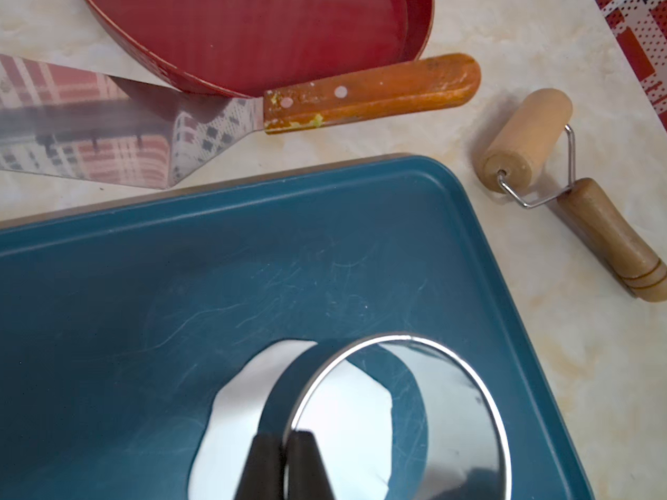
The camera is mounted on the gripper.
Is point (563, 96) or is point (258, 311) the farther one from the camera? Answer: Point (563, 96) sits farther back.
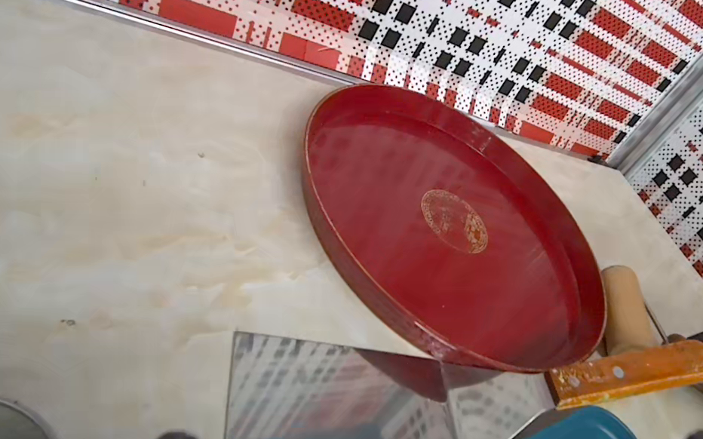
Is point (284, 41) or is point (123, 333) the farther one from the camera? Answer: Point (284, 41) sits farther back.
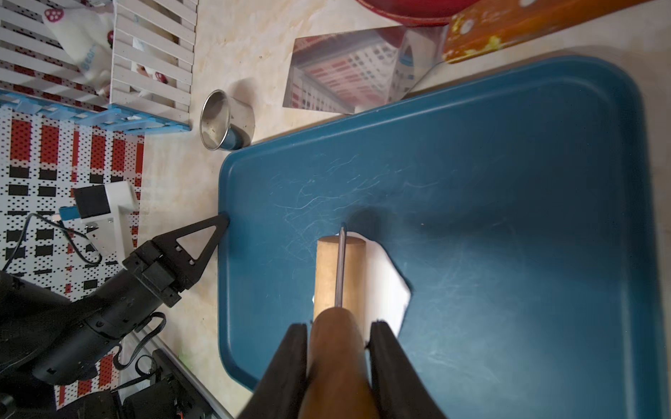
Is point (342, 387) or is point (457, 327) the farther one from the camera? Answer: Point (457, 327) sits farther back.
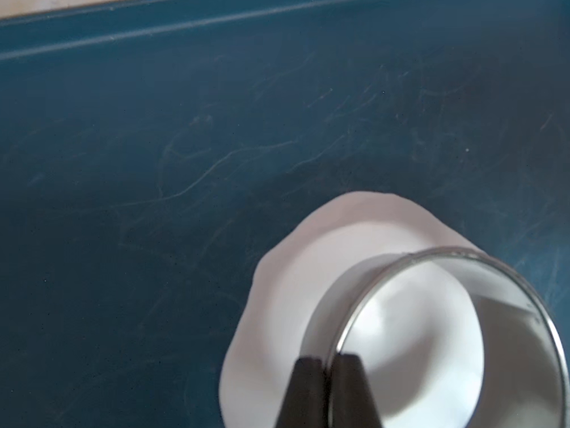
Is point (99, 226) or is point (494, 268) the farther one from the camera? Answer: Point (99, 226) sits farther back.
